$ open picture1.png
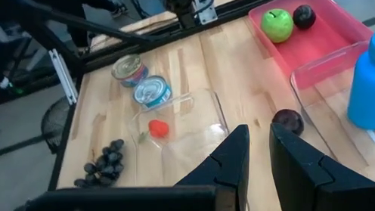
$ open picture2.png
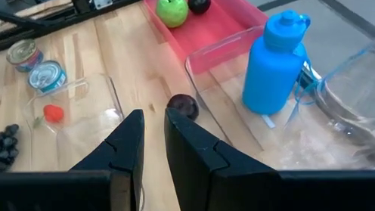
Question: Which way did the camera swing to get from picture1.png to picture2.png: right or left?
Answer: Right

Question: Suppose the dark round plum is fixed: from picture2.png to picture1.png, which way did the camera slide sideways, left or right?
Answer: Left

